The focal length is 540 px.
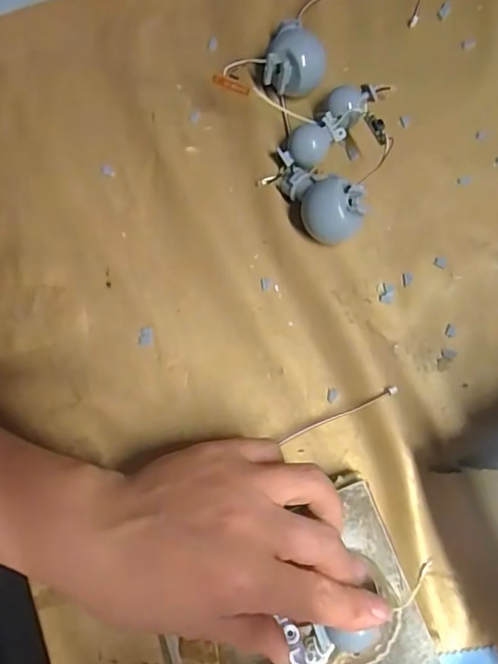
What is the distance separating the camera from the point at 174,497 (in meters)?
0.22

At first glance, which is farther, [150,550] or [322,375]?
[322,375]

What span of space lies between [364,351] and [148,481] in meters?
0.14

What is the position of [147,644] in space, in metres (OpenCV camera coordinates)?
(-0.051, 0.157, 0.280)

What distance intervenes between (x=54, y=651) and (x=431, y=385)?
0.794 ft

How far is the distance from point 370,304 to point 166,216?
13.3 centimetres

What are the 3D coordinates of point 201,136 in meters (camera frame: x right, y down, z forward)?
(-0.029, -0.124, 0.341)

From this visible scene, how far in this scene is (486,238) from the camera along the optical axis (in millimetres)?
324

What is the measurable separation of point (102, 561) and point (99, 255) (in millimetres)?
177

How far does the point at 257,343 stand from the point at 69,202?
0.478ft

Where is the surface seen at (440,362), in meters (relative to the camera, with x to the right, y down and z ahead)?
(0.110, 0.017, 0.305)

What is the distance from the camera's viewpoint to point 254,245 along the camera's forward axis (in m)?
0.32

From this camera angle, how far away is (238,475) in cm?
22.7

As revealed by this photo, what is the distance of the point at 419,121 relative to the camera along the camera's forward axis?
342 millimetres

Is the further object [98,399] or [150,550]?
[98,399]

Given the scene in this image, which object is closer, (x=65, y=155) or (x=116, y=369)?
(x=116, y=369)

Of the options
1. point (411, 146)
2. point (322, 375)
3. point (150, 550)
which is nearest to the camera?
point (150, 550)

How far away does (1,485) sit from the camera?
0.751 feet

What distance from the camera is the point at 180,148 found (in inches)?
13.36

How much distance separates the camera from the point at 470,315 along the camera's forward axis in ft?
1.02

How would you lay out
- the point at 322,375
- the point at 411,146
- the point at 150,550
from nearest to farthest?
the point at 150,550, the point at 322,375, the point at 411,146

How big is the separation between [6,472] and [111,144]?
0.21 m

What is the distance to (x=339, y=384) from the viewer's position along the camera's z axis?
11.88 inches
